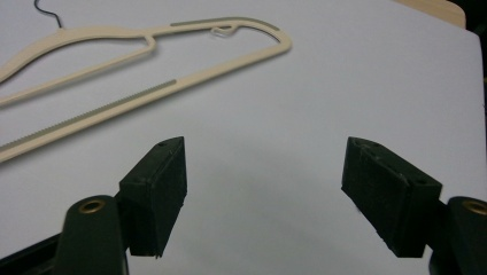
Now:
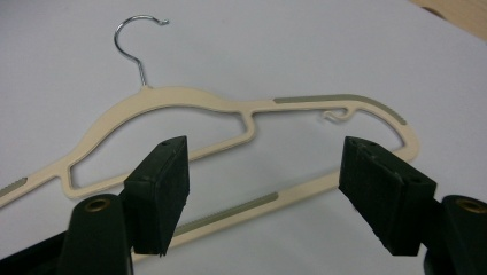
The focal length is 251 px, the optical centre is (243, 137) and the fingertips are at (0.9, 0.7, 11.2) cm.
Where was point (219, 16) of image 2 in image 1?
out of view
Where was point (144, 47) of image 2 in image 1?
[60, 6]
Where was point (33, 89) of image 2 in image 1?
out of view
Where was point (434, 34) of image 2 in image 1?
out of view
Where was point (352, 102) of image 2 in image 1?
[234, 21]
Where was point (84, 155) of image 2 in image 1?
[5, 76]
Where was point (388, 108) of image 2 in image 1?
[264, 22]
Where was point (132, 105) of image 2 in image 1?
[49, 41]
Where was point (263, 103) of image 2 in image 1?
[162, 28]
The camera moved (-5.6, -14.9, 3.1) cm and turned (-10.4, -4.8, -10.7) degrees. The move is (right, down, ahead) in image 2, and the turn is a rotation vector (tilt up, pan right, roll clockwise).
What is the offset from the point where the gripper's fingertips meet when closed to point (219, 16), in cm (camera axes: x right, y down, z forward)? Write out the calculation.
Same point in image 1: out of view, so can't triangulate
Estimated depth ≈ 24.5 cm
Right of the camera = (x - centre x) × depth / focal length = (219 - 243) × 24.5 / 251 = -2.3 cm
Down from the camera = (y - centre y) × depth / focal length = (16 - 137) × 24.5 / 251 = -11.8 cm
Offset = (right, down, depth) - fingertips = (-2.3, -11.8, 24.5) - (0.9, 0.7, 11.2) = (-3.2, -12.5, 13.3) cm
Between the fingers? no
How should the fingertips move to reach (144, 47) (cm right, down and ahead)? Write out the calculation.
Same point in image 1: (60, 6)
Lens distortion: small
Without the rotation = (60, 6) rotated by (10.4, 4.8, 10.7) degrees = (102, -83)
Shift in y = -83 - 47 = -130 px
Pixels from centre = -83 - 137 = -220 px
Depth = (focal length × move down - pixels from centre × move ahead) / shift = (251 × (-14.9) - (-220) × 3.1) / (-130) = (-3739.9 - (-682)) / (-130) = -3057.9 / (-130) = 23.5 cm
Right of the camera = (x - centre x) × depth / focal length = (144 - 243) × 23.5 / 251 = -9.3 cm
Down from the camera = (y - centre y) × depth / focal length = (47 - 137) × 23.5 / 251 = -8.4 cm
Offset = (right, down, depth) - fingertips = (-9.3, -8.4, 23.5) - (0.9, 0.7, 11.2) = (-10.2, -9.1, 12.3) cm
Between the fingers? no
